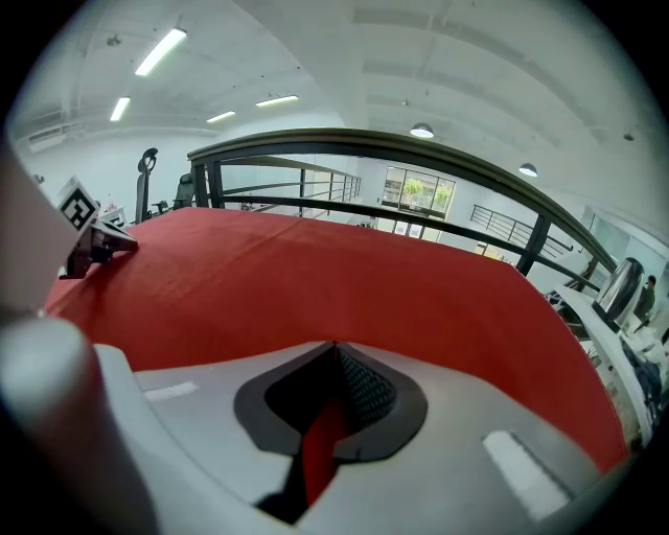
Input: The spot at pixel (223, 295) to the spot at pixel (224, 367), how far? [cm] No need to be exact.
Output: roughly 11 cm
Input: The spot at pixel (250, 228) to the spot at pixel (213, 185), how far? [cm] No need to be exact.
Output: roughly 53 cm
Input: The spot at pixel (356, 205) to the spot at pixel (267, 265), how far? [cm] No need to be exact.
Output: roughly 44 cm
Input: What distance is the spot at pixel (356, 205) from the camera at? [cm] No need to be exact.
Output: roughly 54 cm
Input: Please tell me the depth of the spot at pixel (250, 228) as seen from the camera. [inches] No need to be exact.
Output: roughly 13 in
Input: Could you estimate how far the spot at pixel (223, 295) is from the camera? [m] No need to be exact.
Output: roughly 0.15 m
